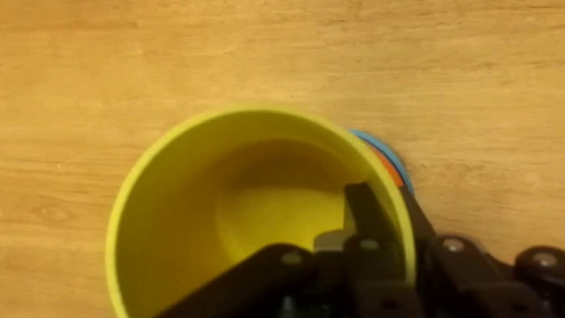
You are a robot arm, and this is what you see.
Question: which of the yellow cup located at (274, 208) and the spot at (381, 64) does the camera see from farther away
Answer: The spot at (381, 64)

Question: Which is nearer to us in this shot, the spot at (411, 216) or the spot at (141, 53)?
Answer: The spot at (411, 216)

Question: Give the depth of the spot at (284, 234) relative to the camera.
Answer: 8.6 inches

Question: Estimate depth: the spot at (83, 90).
Answer: 14.5 inches

Question: What's the length of the vector from the yellow cup located at (274, 208) to the spot at (284, 234)?
Answer: 0.4 inches

Question: Of the spot at (210, 298) and the spot at (31, 65), which sits deeper in the scene?
Answer: The spot at (31, 65)

